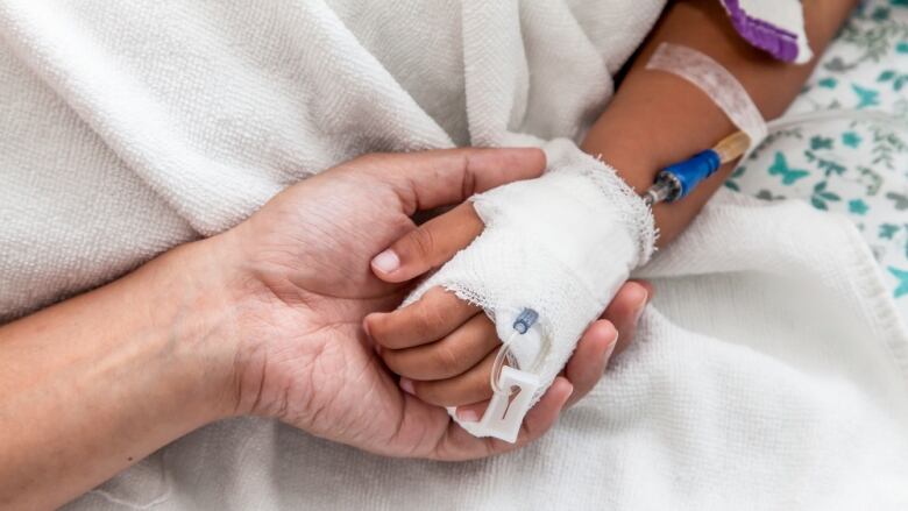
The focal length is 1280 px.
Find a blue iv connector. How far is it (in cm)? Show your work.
Position in the image: (683, 177)
Edges: (647, 199), (718, 155)
Size in pixels = √((718 − 647)² + (199 − 155)²) = 84 px
True size ≈ 2.8 cm
Distance = focal length × true size / size in pixels = 1280 × 2.8 / 84 = 42.7 cm
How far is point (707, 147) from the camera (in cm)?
44.8
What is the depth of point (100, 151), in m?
0.39
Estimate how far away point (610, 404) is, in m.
0.43
